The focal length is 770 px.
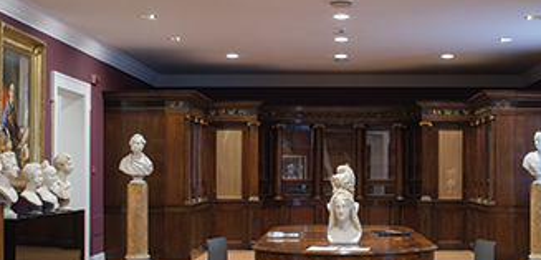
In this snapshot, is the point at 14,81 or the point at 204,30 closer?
the point at 14,81

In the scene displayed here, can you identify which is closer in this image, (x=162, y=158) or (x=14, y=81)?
(x=14, y=81)

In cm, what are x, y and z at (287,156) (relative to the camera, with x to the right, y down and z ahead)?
(31, 48, 1397)

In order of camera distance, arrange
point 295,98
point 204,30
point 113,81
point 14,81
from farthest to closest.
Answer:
point 295,98 → point 113,81 → point 204,30 → point 14,81

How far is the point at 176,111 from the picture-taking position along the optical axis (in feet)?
37.7

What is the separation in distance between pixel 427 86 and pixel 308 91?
2.25 meters

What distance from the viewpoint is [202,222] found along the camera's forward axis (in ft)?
40.6

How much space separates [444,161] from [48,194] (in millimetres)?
6657

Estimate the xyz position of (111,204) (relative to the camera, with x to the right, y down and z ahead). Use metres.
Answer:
(-2.27, 1.08, 11.40)

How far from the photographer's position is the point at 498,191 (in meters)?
10.9

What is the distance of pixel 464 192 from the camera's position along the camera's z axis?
1245cm

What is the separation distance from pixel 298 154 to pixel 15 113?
650 centimetres

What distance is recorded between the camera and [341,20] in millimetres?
9056

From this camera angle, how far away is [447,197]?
12.6 metres

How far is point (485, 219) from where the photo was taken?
36.8ft

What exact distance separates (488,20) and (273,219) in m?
6.28

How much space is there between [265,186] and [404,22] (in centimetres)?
572

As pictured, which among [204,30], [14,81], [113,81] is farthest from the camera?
[113,81]

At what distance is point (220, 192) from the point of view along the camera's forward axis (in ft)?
43.0

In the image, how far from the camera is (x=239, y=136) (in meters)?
13.1

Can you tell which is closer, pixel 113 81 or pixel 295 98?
pixel 113 81

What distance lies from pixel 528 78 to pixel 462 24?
5.05 meters

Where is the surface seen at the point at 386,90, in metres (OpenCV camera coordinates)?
(2.19, -0.75, 14.41)
